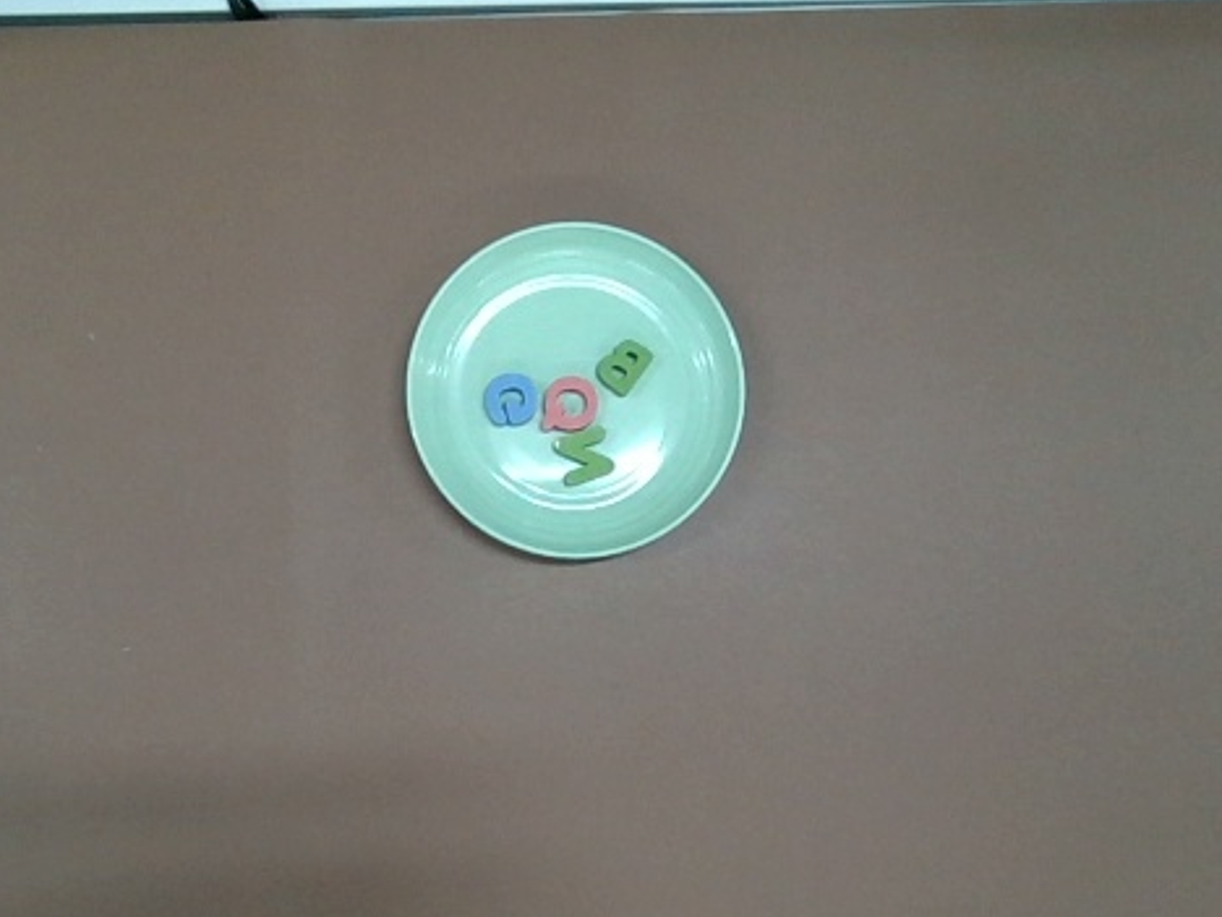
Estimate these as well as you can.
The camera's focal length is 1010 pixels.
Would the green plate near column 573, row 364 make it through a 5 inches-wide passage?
nope
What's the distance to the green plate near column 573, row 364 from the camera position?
about 60.9 centimeters
